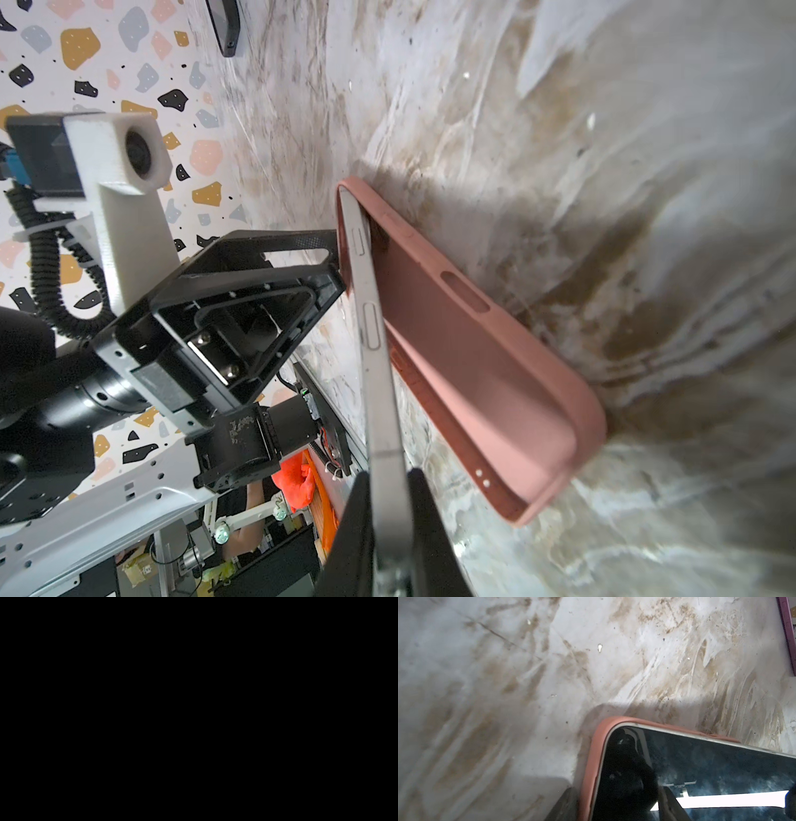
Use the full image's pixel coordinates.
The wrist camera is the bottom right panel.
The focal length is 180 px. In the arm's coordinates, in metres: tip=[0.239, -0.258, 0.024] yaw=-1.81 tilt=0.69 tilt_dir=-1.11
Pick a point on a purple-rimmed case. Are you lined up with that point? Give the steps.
Purple-rimmed case: pixel (794, 611)
Spot straight below the gripper: (617, 800)
Offset right in the picture ≈ 0.255 m
Offset up in the picture ≈ 0.144 m
Picture right, in the arm's axes = (cos(yaw), sin(yaw)) = (cos(-1.81), sin(-1.81)) = (-0.237, -0.972)
Picture up, in the arm's axes = (-sin(yaw), cos(yaw)) = (0.972, -0.237)
Move = offset right * picture right + offset up * picture up = 0.255 * (-0.237, -0.972) + 0.144 * (0.972, -0.237) = (0.080, -0.282) m
New position = tip + move = (0.239, -0.258) + (0.080, -0.282) = (0.319, -0.540) m
Length of the move = sqrt(0.080^2 + (-0.282)^2) = 0.293 m
Lined up (within 0.02 m)? 0.293 >= 0.02, so no
